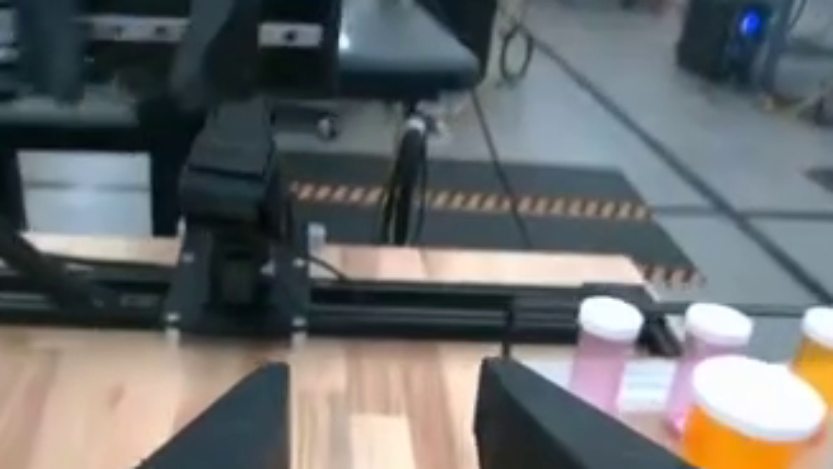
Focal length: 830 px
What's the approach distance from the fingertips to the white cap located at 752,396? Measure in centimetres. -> That'd be 17.9 centimetres.
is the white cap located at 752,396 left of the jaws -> no
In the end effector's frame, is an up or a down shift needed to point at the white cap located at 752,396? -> The gripper should go down.
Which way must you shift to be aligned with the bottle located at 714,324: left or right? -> Right, as far as I can tell.
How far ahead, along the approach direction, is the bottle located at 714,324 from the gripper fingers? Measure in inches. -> Roughly 9.3 inches.
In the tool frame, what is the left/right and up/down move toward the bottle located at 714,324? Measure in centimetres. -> It's 17.0 centimetres to the right and 10.3 centimetres down in the gripper's frame.
